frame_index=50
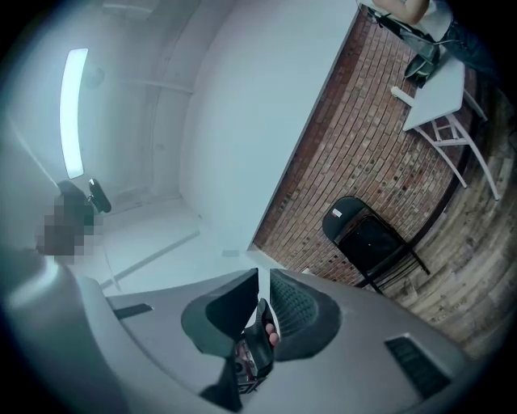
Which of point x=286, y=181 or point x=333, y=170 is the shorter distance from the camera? point x=333, y=170
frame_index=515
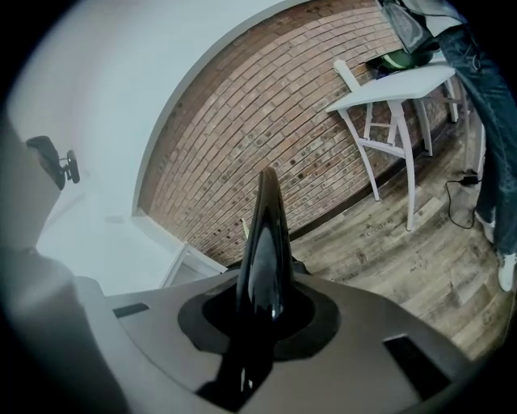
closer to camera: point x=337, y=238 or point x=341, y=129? point x=341, y=129
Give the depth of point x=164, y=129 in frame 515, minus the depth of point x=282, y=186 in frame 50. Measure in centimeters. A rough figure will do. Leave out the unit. -52
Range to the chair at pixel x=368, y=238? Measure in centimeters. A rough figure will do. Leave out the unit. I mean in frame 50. 75
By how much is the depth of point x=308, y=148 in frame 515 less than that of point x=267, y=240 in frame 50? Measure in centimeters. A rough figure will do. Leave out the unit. 79
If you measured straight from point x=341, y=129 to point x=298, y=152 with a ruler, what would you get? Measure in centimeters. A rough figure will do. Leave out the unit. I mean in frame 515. 32
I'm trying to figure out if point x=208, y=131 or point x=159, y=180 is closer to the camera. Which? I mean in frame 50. point x=208, y=131
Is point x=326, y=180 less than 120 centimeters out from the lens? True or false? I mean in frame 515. true
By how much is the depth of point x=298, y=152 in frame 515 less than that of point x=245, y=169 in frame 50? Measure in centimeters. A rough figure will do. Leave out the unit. 43
